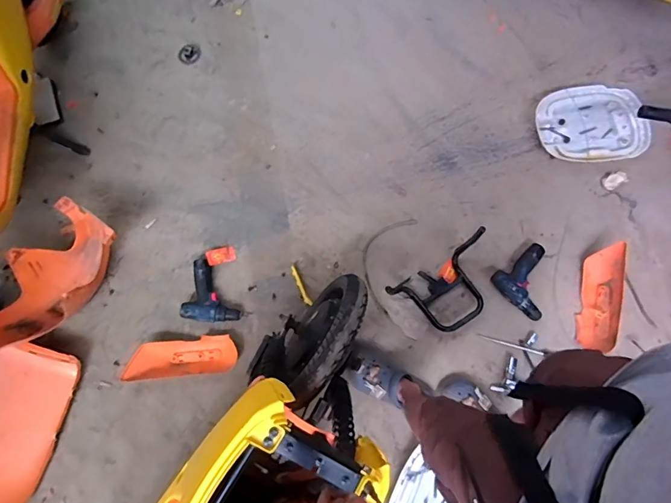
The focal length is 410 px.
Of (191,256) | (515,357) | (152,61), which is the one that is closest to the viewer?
(515,357)

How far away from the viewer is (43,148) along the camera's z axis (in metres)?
1.324

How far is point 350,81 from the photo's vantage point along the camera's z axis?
1427 mm

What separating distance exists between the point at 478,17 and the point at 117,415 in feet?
5.691

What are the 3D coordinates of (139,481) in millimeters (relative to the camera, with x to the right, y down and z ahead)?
(-551, 648, 1159)

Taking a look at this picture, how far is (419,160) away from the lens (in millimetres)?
1350

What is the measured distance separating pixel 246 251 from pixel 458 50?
0.996 metres

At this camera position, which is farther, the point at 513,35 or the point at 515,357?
the point at 513,35

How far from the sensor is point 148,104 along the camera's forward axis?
56.34 inches

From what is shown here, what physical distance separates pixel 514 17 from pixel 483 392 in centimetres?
125.5

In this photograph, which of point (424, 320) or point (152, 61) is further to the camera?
point (152, 61)

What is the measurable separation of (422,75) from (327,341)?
1.006 m

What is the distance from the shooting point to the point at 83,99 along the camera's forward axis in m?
1.439

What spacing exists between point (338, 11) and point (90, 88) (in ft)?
3.061

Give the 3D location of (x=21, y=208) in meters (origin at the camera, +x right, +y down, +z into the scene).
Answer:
(-1.017, -0.140, 1.332)

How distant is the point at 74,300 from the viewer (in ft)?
3.732

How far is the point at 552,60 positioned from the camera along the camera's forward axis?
1416mm

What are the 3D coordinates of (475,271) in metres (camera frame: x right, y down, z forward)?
(0.423, 0.061, 1.246)

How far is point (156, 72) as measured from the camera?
4.802 ft

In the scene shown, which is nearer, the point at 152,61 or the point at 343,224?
the point at 343,224

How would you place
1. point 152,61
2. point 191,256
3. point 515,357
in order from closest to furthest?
1. point 515,357
2. point 191,256
3. point 152,61

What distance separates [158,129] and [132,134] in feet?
0.292

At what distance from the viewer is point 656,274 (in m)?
1.242
